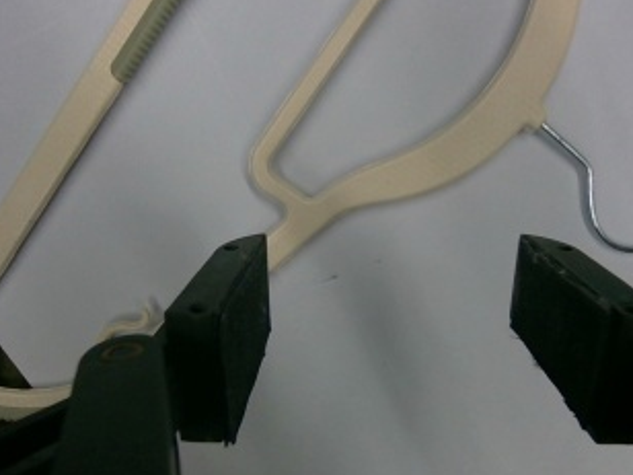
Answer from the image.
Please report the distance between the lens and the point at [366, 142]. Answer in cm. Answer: 16.0 centimeters
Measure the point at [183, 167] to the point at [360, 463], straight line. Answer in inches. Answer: 5.4 inches
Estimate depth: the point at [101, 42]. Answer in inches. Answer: 6.1 inches
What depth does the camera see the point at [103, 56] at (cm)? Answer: 15.4 centimeters
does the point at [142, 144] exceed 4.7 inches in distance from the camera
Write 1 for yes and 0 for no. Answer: 1
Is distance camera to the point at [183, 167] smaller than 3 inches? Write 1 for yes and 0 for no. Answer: 0
